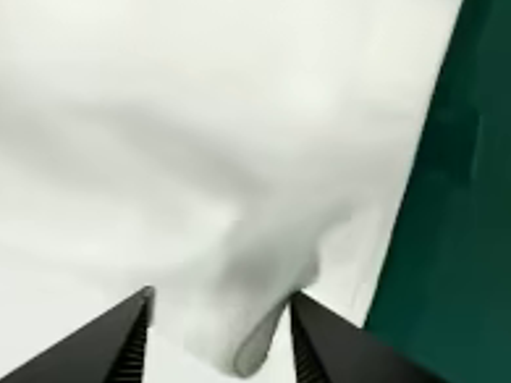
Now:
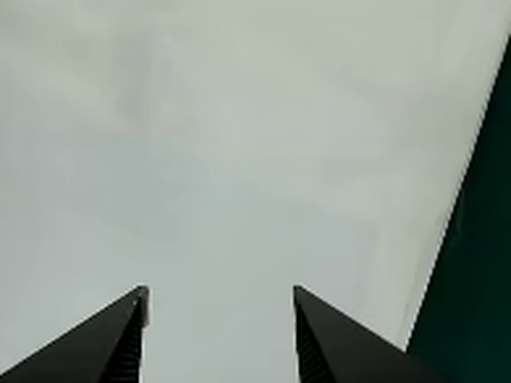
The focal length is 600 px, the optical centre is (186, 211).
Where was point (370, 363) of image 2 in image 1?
on the gripper
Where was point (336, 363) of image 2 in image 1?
on the gripper
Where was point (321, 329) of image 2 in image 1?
on the gripper
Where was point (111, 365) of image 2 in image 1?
on the gripper
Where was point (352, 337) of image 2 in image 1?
on the gripper
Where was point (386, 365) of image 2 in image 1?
on the gripper
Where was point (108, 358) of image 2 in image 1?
on the gripper
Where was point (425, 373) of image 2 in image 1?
on the gripper
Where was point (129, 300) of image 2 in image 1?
on the gripper
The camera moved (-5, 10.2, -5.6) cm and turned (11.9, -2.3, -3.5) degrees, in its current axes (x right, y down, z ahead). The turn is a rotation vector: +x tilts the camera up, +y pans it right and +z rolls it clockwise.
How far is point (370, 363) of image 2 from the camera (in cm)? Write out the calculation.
Same point in image 1: it moves with the camera, so can't triangulate
Estimated depth ~ 12.1 cm
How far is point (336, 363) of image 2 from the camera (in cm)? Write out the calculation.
Same point in image 1: it moves with the camera, so can't triangulate
Estimated depth ~ 13.6 cm
